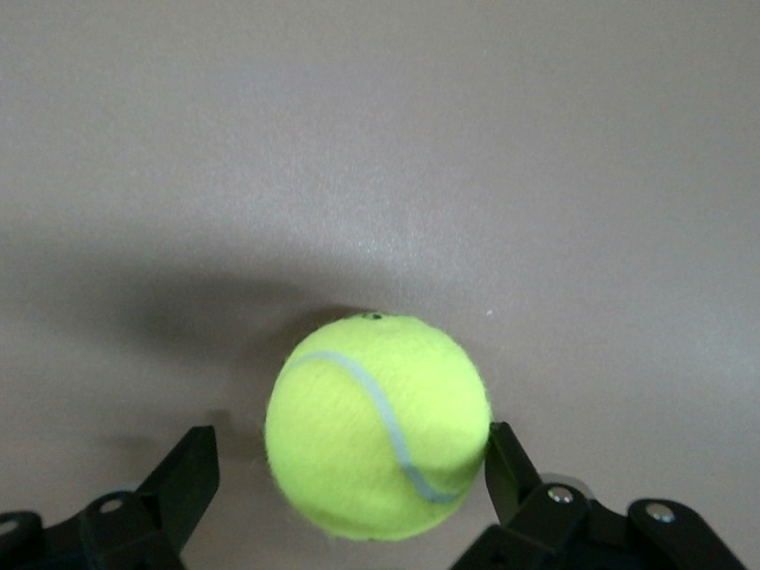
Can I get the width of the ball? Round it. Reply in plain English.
The ball is roughly 6 centimetres across.
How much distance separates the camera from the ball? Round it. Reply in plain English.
The ball appears at a camera distance of 12 centimetres.
